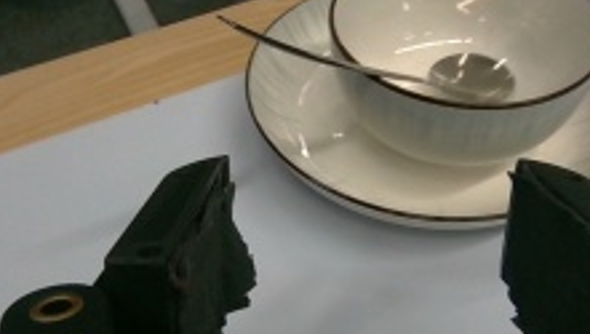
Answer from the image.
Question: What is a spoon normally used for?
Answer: A spoon is normally used for eating, stirring or scooping food.

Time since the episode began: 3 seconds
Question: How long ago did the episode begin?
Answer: The episode began 3 seconds ago.

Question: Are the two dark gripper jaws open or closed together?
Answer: The gripper jaws are open, with a gap between them.

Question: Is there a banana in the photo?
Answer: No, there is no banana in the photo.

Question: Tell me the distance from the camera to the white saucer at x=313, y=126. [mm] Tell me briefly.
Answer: Looks like 294 mm.

